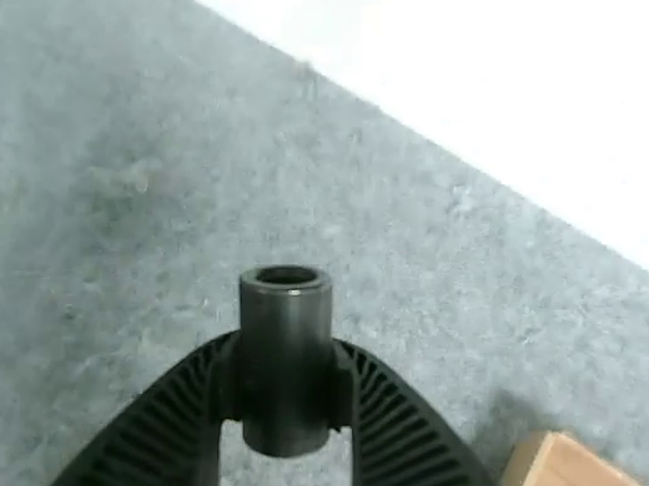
**I need the actual distance from the point at <419, 3> to the point at <234, 178>, not the on-screen one.**
roughly 166 mm

**What distance is the point at <1, 246> from the camera at?**
roughly 340 mm

**Please tell me the depth of the point at <419, 3> as seen from the camera.**
roughly 358 mm

**i need the depth for the point at <620, 79>**
roughly 326 mm

**What's nearer the camera in this picture, the point at <612, 95> or the point at <107, 8>?**
the point at <612, 95>

**distance from the point at <1, 246> to the point at <612, 95>?**
roughly 376 mm

**Depth to the point at <234, 178>, please.**
roughly 390 mm

